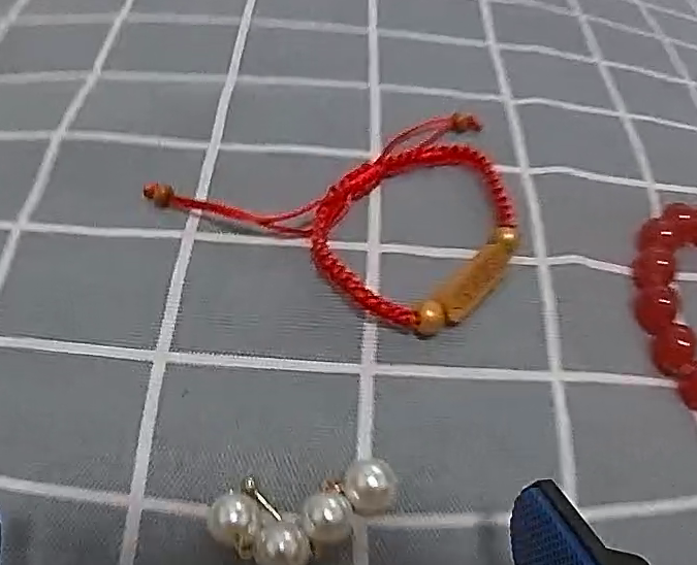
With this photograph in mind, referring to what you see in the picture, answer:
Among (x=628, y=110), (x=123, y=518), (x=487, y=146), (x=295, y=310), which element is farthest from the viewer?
(x=628, y=110)

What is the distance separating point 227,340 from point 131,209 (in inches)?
1.99

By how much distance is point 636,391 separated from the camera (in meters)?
0.158

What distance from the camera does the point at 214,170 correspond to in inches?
7.18

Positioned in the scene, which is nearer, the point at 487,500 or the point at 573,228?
the point at 487,500

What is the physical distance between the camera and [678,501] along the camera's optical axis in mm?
140

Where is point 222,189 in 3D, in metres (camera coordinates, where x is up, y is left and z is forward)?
(0.027, 0.036, 0.179)

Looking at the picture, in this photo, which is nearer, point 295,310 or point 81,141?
point 295,310

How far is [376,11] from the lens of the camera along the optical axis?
0.804 feet

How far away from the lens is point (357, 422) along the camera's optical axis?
0.469 ft

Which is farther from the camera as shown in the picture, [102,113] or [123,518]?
[102,113]

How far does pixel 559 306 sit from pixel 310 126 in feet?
0.309

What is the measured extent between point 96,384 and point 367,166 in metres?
0.097

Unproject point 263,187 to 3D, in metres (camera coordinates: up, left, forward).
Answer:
(0.028, 0.024, 0.181)

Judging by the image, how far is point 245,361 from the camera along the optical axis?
14.8cm

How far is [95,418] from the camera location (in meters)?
0.135

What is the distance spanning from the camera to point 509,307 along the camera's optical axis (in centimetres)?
16.7

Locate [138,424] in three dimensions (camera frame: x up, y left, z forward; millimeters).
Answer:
(-32, 47, 136)

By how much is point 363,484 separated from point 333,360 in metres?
0.032

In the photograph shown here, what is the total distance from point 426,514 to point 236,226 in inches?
3.56

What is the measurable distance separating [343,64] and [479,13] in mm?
79

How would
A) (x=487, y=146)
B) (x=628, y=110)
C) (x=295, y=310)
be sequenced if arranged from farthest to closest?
1. (x=628, y=110)
2. (x=487, y=146)
3. (x=295, y=310)

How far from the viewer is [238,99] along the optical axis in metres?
0.203
